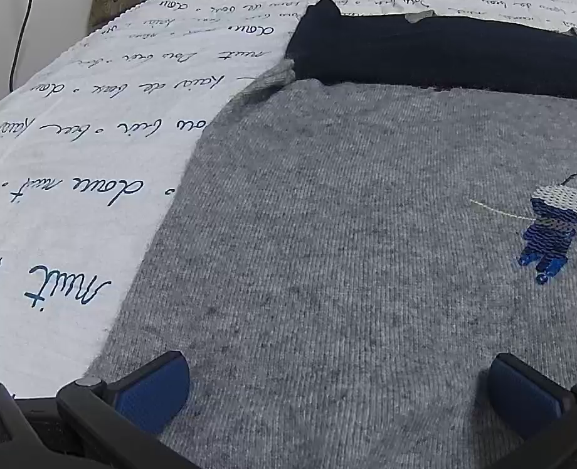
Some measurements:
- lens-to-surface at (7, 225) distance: 22 cm
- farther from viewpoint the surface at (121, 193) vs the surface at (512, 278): the surface at (121, 193)
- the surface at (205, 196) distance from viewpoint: 21 cm
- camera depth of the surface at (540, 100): 28 cm
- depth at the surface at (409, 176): 22 cm
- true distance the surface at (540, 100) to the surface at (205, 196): 23 cm
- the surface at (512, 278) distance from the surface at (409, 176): 8 cm
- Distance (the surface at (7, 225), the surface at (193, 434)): 17 cm
